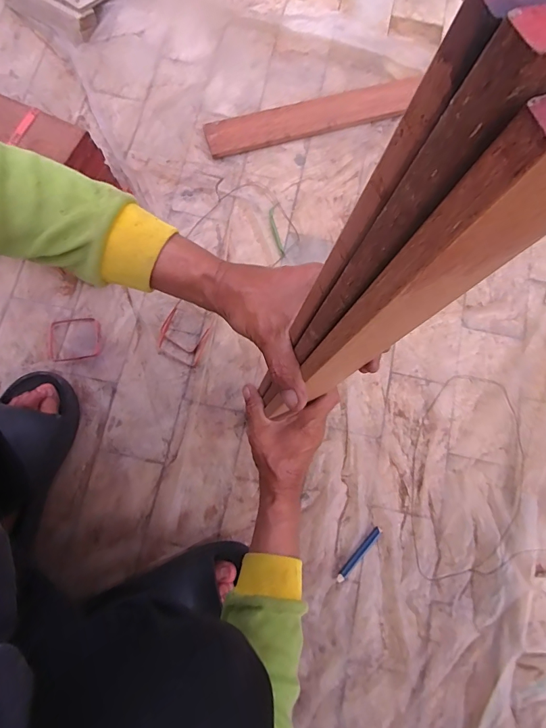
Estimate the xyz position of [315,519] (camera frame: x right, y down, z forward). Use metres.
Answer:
(0.060, 0.220, 0.554)

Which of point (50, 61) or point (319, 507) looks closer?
point (319, 507)

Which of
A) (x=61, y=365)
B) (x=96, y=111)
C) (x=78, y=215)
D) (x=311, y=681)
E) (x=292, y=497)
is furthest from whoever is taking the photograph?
(x=96, y=111)

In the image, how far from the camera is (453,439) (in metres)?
0.584

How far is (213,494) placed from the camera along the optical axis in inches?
22.09

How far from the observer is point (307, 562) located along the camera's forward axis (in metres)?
0.539

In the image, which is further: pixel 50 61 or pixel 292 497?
pixel 50 61

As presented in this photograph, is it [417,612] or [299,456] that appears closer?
[299,456]

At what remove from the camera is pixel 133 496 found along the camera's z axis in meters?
0.553

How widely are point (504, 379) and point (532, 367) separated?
57 millimetres

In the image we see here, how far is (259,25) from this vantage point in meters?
0.725

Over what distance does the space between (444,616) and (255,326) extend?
51.4cm

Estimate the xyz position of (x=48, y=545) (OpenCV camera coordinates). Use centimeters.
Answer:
(-30.8, 24.9, 53.7)

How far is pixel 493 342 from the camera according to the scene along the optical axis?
621mm

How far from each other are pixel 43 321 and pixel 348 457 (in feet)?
1.680

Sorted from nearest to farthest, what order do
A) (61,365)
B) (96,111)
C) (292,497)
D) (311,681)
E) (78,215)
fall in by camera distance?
(78,215) < (292,497) < (311,681) < (61,365) < (96,111)

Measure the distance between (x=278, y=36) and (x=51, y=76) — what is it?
417 mm

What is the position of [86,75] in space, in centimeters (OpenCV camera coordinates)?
(-33.2, -51.2, 69.6)

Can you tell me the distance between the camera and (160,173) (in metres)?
0.669

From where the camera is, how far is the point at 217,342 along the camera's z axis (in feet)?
1.990

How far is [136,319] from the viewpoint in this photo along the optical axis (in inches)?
24.21

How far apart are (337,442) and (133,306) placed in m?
0.380

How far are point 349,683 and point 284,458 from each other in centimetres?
35.2
